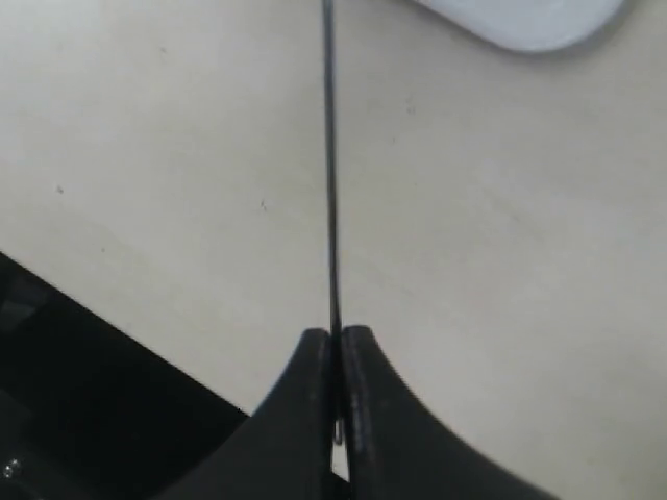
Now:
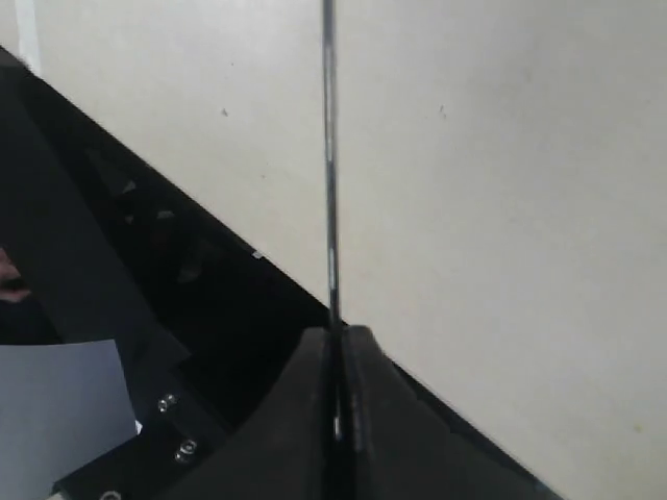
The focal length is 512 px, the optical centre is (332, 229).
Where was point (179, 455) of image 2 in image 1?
out of view
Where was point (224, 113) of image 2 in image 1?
[59, 190]
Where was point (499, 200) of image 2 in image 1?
[310, 274]
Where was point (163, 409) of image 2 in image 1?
[8, 476]
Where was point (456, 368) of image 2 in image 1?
hidden
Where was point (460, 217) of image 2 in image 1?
[281, 287]
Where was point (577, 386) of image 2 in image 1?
hidden
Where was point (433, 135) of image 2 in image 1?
[257, 223]
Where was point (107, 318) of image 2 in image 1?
out of view
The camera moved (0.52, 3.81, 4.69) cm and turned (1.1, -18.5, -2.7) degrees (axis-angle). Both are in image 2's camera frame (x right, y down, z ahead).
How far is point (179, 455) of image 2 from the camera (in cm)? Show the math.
Match in image 1: out of view, so can't triangulate
Estimated depth ≈ 24.4 cm
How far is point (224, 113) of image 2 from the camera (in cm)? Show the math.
Match in image 1: (59, 190)
Lens distortion: small
Without the rotation = (59, 190) rotated by (-1.1, 18.5, 2.7) degrees = (247, 196)
Shift in y = 196 - 113 = 83 px
Pixels from centre = 196 - 229 = -33 px
Depth = (focal length × move down - pixels from centre × move ahead) / shift = (512 × 3.81 - (-33) × 4.69) / 83 = (1950.72 - (-154.77)) / 83 = 2105.49 / 83 = 25.4 cm
